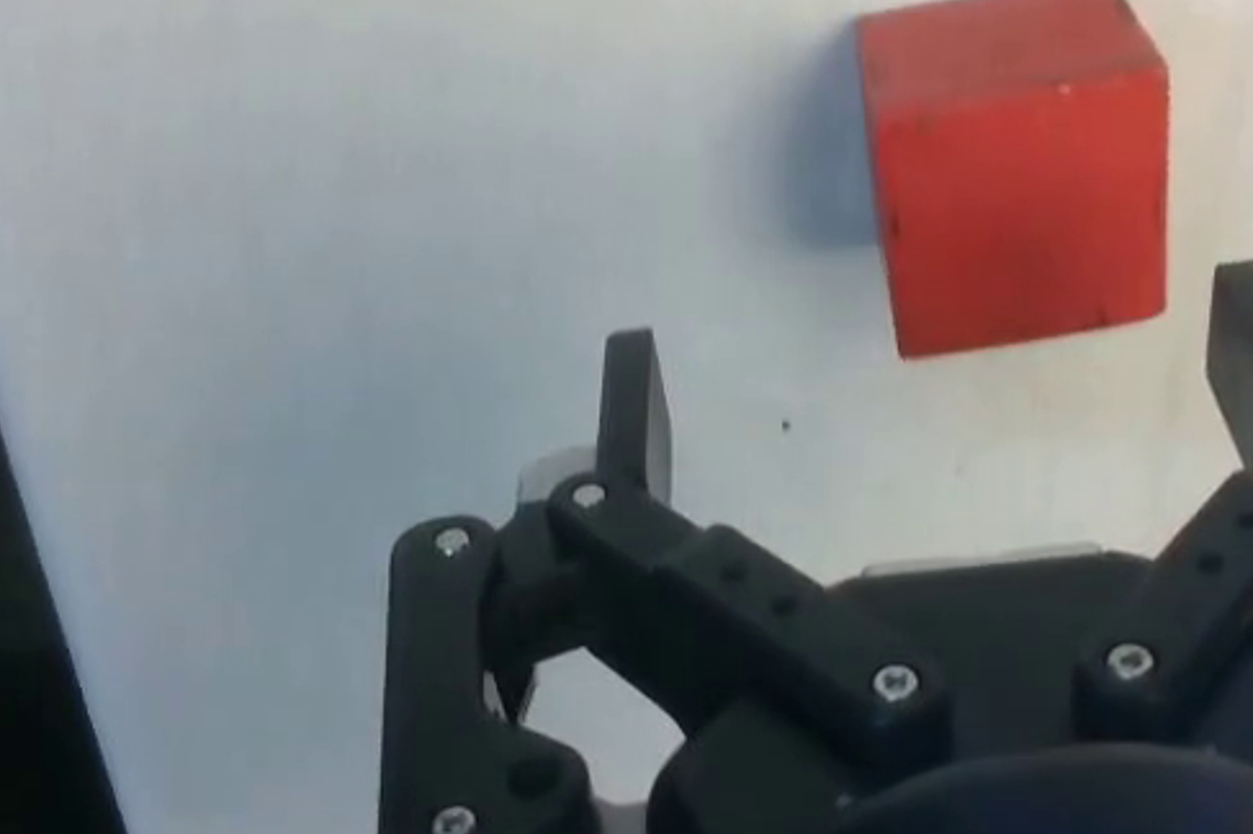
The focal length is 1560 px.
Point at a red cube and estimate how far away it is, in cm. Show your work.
Location: (1012, 160)
Edge pixels: (875, 186), (1168, 142)
Size in pixels = √((1168 − 875)² + (186 − 142)²) = 296 px
Physical size ≈ 5.0 cm
Distance = focal length × physical size ÷ size in pixels = 1560 × 5.0 ÷ 296 = 26.4 cm
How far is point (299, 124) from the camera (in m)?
0.318
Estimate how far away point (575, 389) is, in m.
0.356
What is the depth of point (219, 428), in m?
0.362
